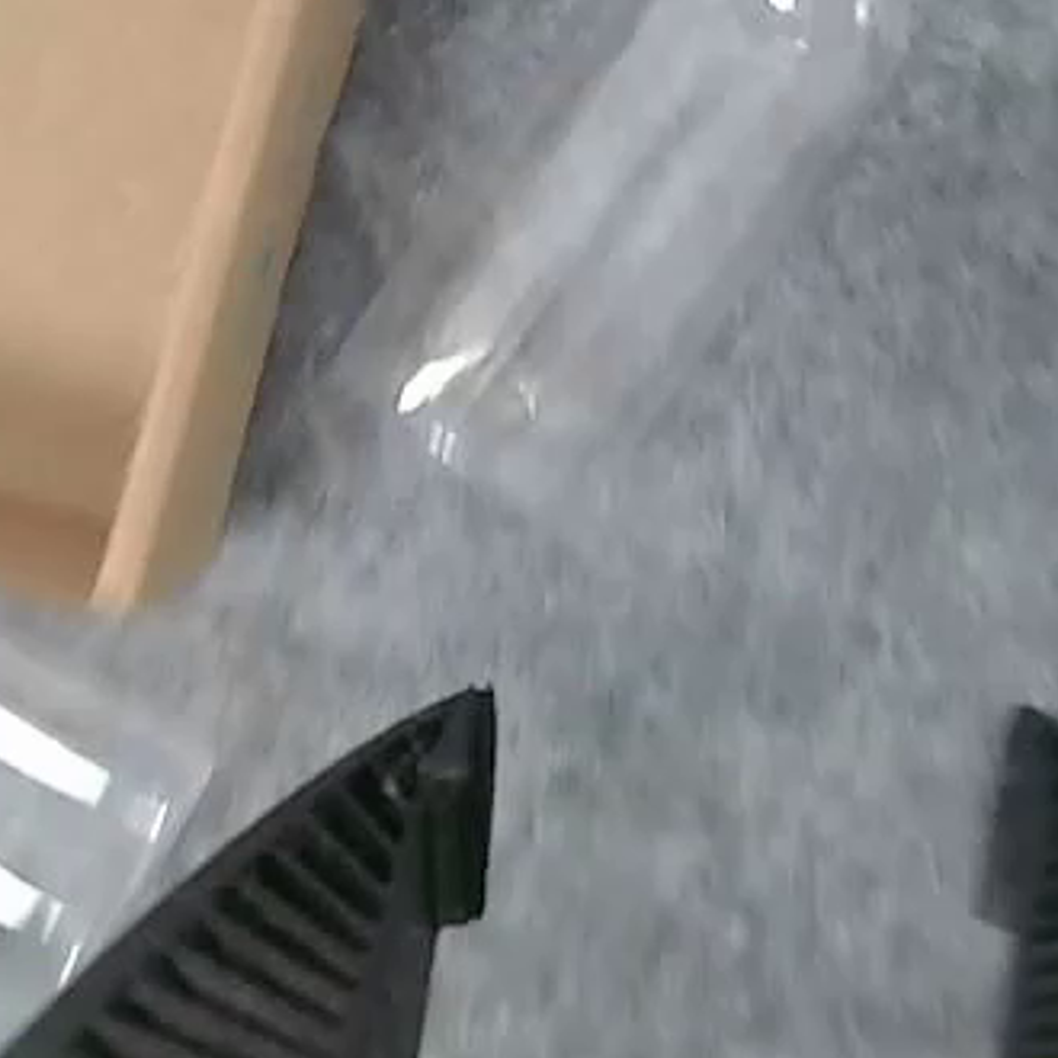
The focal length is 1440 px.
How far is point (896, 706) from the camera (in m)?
0.25
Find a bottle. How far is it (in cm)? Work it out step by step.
Position in the image: (597, 277)
Opposite edges: (592, 60), (786, 207)
Apparent size = √((786 - 592)² + (207 - 60)²) = 243 px
Physical size ≈ 4.0 cm
Depth = focal length × physical size / apparent size = 1440 × 4.0 / 243 = 23.7 cm
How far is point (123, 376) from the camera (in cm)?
23.4
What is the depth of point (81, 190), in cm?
23.3
